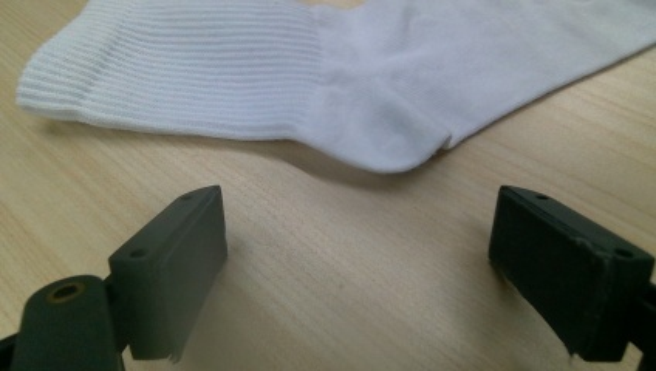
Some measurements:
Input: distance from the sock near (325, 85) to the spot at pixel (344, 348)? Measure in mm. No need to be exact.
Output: 96mm.
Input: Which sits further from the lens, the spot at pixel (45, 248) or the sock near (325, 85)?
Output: The sock near (325, 85).
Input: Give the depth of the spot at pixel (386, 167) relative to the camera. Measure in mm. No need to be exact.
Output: 118mm.
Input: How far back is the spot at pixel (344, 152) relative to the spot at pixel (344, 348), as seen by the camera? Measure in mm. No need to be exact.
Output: 28mm.
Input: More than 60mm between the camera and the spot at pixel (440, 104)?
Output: Yes.
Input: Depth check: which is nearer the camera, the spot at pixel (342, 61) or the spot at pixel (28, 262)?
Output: The spot at pixel (28, 262).
